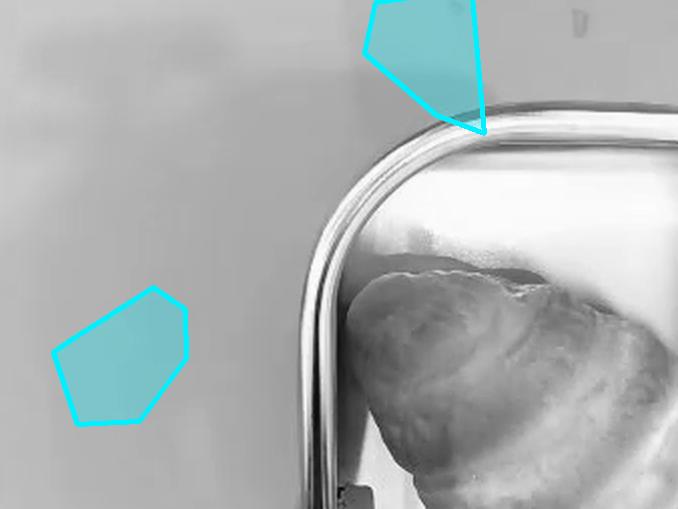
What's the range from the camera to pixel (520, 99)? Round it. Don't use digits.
Twelve inches

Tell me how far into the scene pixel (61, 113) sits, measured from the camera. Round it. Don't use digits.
Eleven inches

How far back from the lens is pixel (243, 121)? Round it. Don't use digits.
Twelve inches

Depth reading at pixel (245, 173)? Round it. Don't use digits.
Twelve inches

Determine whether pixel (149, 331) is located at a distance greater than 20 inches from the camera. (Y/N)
N

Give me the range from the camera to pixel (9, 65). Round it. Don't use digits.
Eleven inches

